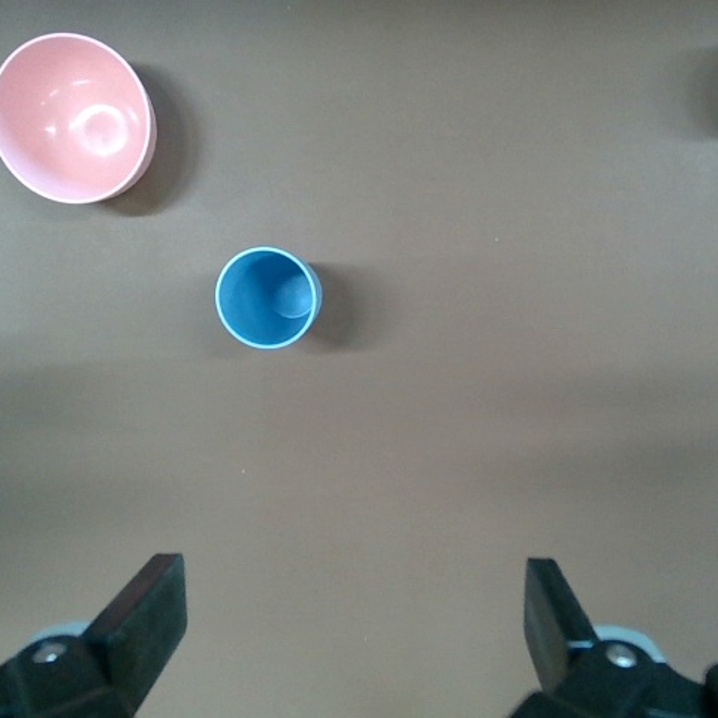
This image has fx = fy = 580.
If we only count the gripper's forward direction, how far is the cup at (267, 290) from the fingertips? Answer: 0.393 metres
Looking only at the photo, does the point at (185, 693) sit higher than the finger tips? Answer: no
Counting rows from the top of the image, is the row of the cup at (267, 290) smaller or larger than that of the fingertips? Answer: smaller
